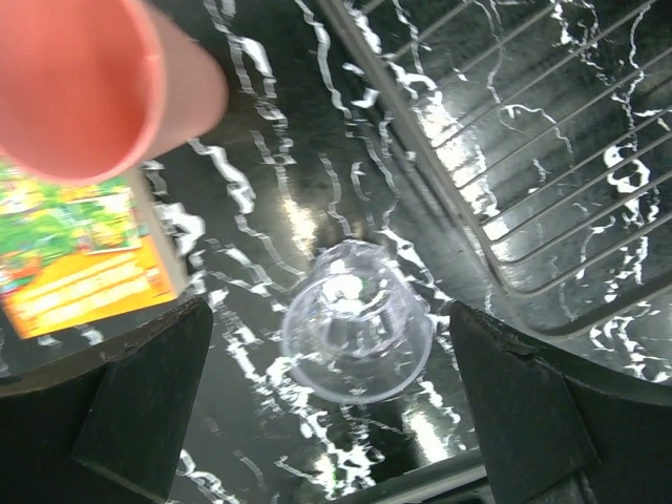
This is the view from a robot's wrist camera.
Calling sorted(objects, key=lambda o: o.y) on pixel coordinates with y pointing down, which is first, the orange-green booklet at [87, 252] or the pink plastic cup at [106, 86]?
=> the pink plastic cup
Treating the picture as a map oriented with north at the top, which is further south: the orange-green booklet at [87, 252] or the pink plastic cup at [106, 86]?
=> the orange-green booklet
If the gripper swept sideways toward the pink plastic cup at [106, 86], which of its sides, left or right, would the gripper reach first, as seen from the camera?
=> right
